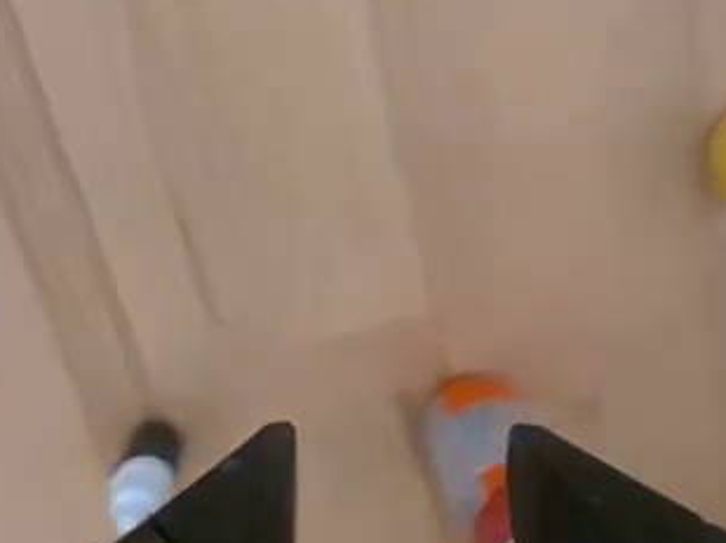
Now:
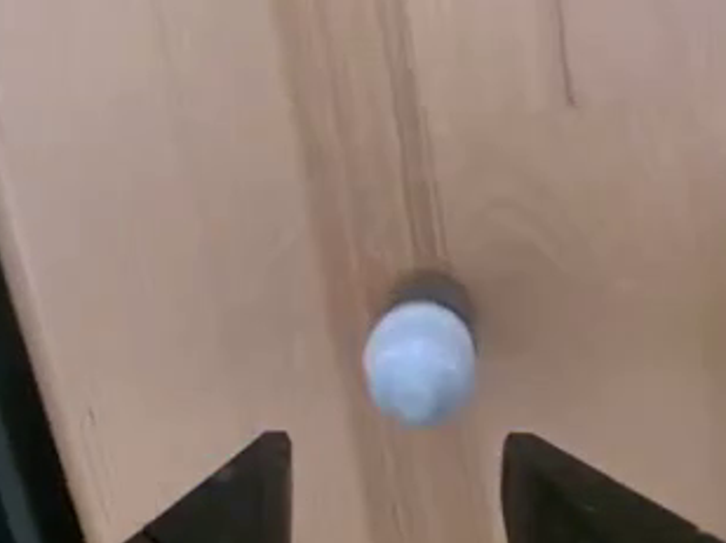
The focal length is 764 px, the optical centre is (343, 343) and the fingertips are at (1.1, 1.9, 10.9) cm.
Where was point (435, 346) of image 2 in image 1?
[147, 486]
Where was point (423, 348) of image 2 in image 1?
[140, 489]
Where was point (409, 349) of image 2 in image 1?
[132, 490]
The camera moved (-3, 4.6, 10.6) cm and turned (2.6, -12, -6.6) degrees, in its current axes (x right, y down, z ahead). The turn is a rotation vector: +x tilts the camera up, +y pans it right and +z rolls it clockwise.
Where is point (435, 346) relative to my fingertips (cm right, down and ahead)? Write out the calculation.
In image 1: (147, 486)
Lens distortion: small
Without the rotation = (147, 486) rotated by (-2.6, 12, 6.6) degrees = (293, 503)
Parallax in y = 503 − 346 = 157 px
Pixels from centre = 503 − 343 = 160 px
Depth = (focal length × move down − pixels from centre × move ahead) / parallax = (764 × 4.6 − 160 × 10.6) / 157 = (3514.4 − 1696) / 157 = 1818.4 / 157 = 11.6 cm
Right of the camera = (x − centre x) × depth / focal length = (435 − 343) × 11.6 / 764 = 1.4 cm
Down from the camera = (y − centre y) × depth / focal length = (346 − 343) × 11.6 / 764 = 0.0 cm
Offset = (right, down, depth) − fingertips = (1.4, 0.0, 11.6) − (1.1, 1.9, 10.9) = (0.3, -1.9, 0.7) cm
Between the fingers? maybe
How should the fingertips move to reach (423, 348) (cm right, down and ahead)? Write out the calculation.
In image 1: (140, 489)
Lens distortion: small
Without the rotation = (140, 489) rotated by (-2.6, 12, 6.6) degrees = (286, 505)
Parallax in y = 505 − 348 = 157 px
Pixels from centre = 505 − 343 = 162 px
Depth = (focal length × move down − pixels from centre × move ahead) / parallax = (764 × 4.6 − 162 × 10.6) / 157 = (3514.4 − 1717.2) / 157 = 1797.2 / 157 = 11.4 cm
Right of the camera = (x − centre x) × depth / focal length = (423 − 343) × 11.4 / 764 = 1.2 cm
Down from the camera = (y − centre y) × depth / focal length = (348 − 343) × 11.4 / 764 = 0.1 cm
Offset = (right, down, depth) − fingertips = (1.2, 0.1, 11.4) − (1.1, 1.9, 10.9) = (0.1, -1.8, 0.5) cm
Between the fingers? maybe
